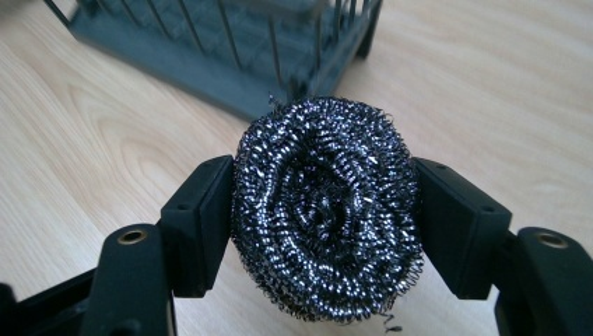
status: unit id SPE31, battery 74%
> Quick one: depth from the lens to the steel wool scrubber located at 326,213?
approx. 3.3 inches
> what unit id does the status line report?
The status line reports unit id SPE31.
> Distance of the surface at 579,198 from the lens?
approx. 7.0 inches
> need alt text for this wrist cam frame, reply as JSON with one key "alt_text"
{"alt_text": "Black gripper fingers on either side of a shiny metal scrubber, with a dark slatted rack behind it on a light wood-grain surface"}
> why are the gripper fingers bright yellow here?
They aren't yellow, the gripper fingers are black.
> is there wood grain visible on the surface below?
Yes, the light surface has a visible wood-grain pattern.
